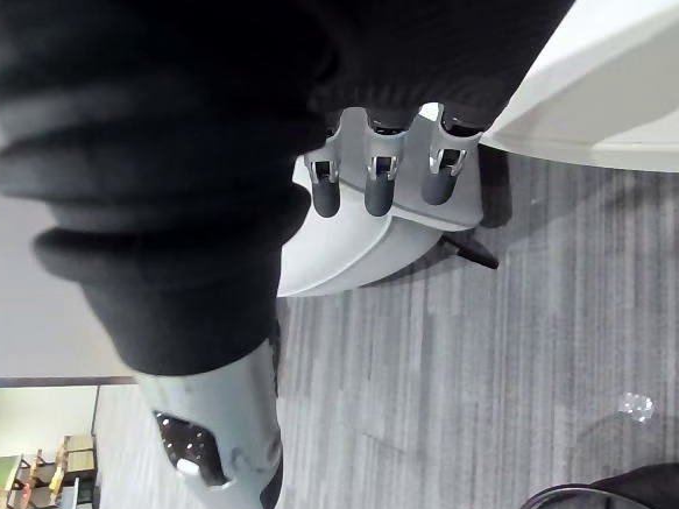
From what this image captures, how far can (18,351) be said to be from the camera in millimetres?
1153

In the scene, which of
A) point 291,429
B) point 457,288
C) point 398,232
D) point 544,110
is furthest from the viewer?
point 291,429

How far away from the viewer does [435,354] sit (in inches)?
30.58

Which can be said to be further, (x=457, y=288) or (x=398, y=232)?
(x=457, y=288)

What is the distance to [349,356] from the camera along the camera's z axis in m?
1.014

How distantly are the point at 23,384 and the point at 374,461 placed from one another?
1210 mm

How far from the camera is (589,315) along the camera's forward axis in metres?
0.559

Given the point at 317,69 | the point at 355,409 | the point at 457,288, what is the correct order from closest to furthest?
the point at 317,69 < the point at 457,288 < the point at 355,409

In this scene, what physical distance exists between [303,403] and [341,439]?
233 mm

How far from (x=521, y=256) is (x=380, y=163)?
613 millimetres

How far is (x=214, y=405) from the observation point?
52 mm

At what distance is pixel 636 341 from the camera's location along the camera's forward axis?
0.506m

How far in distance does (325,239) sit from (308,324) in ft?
2.451

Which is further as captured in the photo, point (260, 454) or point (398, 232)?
point (398, 232)

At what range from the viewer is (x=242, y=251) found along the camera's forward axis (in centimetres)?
4.9

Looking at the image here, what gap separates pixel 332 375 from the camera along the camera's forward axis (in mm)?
1064

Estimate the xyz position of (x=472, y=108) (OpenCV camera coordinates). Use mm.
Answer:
(32, -35, 87)

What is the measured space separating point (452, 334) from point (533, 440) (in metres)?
0.236

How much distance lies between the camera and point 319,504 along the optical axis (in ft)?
3.284

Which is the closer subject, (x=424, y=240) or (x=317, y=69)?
(x=317, y=69)

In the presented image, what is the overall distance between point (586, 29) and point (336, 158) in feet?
0.372

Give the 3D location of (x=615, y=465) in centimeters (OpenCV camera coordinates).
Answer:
(40.0, 30.6, 49.3)

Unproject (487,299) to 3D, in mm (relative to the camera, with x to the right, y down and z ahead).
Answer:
(295, 92, 701)
